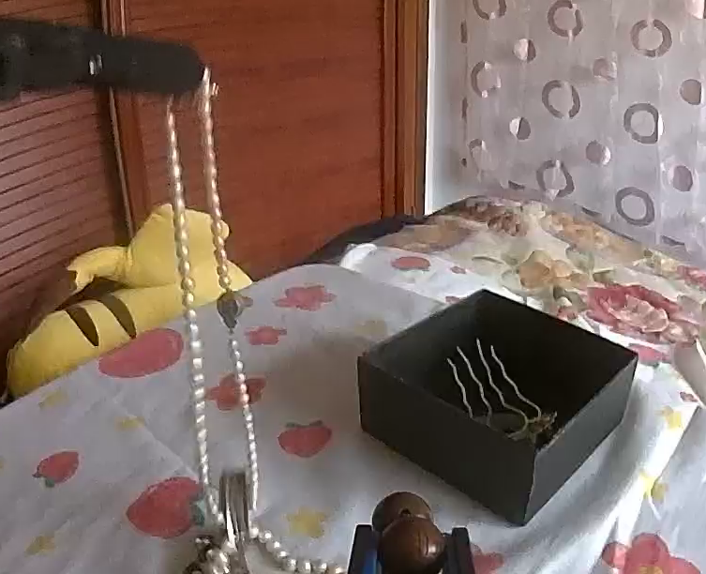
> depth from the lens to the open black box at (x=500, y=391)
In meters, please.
approx. 0.374 m
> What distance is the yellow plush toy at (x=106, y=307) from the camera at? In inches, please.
approx. 29.9 in
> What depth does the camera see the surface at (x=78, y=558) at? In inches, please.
approx. 10.9 in
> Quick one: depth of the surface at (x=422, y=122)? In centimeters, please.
approx. 237.4 cm
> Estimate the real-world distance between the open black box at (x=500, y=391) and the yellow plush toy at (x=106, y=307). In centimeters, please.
approx. 58.9 cm
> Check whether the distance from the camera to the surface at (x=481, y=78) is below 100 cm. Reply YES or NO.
NO
